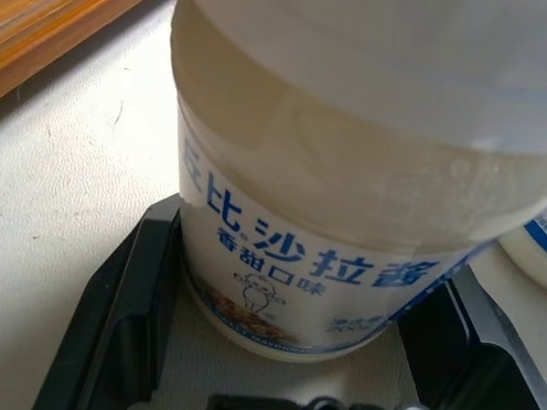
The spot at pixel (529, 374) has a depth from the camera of 7cm.
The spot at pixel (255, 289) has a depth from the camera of 7cm.
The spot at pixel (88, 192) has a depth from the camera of 11cm.
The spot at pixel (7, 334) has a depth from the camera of 9cm.
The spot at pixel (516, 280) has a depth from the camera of 12cm.
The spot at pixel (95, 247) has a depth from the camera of 11cm.
